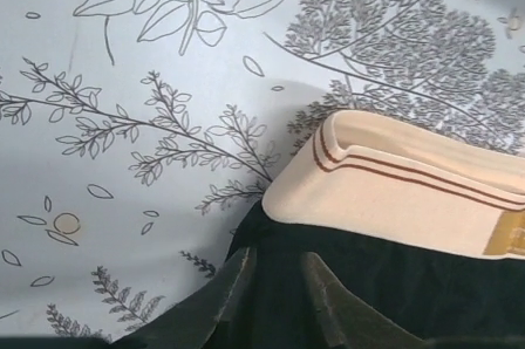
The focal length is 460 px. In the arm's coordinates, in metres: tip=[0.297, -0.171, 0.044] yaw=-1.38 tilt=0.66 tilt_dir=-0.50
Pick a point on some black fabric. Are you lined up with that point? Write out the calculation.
Black fabric: at (440, 295)
Spot straight below the gripper: (250, 234)
Offset right in the image ≈ 0.099 m
Offset up in the image ≈ -0.053 m
Image right, in the arm's axes = (cos(yaw), sin(yaw)) = (cos(-1.38), sin(-1.38)) = (0.190, -0.982)
Image up, in the arm's axes = (-sin(yaw), cos(yaw)) = (0.982, 0.190)
Move = offset right · image right + offset up · image up = 0.099 · (0.190, -0.982) + (-0.053) · (0.982, 0.190) = (-0.033, -0.107) m
New position = tip + move = (0.297, -0.171) + (-0.033, -0.107) = (0.264, -0.278) m
Distance to move = √((-0.033)² + (-0.107)²) = 0.112 m
Lined up (within 0.02 m)? 0.112 ≥ 0.02, so no
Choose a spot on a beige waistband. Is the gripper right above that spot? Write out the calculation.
Beige waistband: at (377, 176)
Spot straight below the gripper: (250, 234)
Offset right in the image ≈ 0.048 m
Offset up in the image ≈ 0.019 m
Image right, in the arm's axes = (cos(yaw), sin(yaw)) = (cos(-1.38), sin(-1.38)) = (0.190, -0.982)
Image up, in the arm's axes = (-sin(yaw), cos(yaw)) = (0.982, 0.190)
Move = offset right · image right + offset up · image up = 0.048 · (0.190, -0.982) + 0.019 · (0.982, 0.190) = (0.028, -0.044) m
New position = tip + move = (0.297, -0.171) + (0.028, -0.044) = (0.325, -0.215) m
Distance to move = √(0.028² + (-0.044)²) = 0.052 m
Lined up (within 0.02 m)? 0.052 ≥ 0.02, so no
